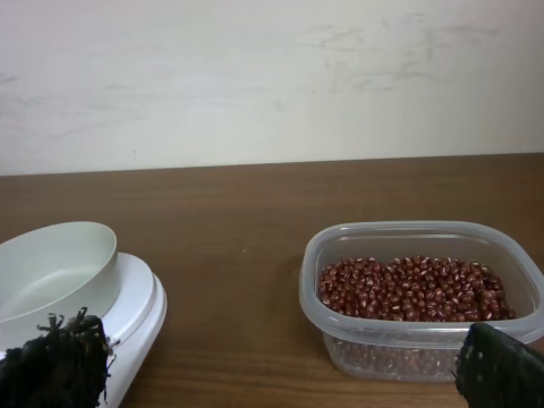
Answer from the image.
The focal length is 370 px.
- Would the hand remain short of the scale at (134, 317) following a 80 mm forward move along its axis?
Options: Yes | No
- Yes
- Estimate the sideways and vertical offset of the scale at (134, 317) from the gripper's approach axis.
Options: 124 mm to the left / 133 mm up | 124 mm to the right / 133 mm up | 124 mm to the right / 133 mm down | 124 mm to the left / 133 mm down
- 124 mm to the left / 133 mm down
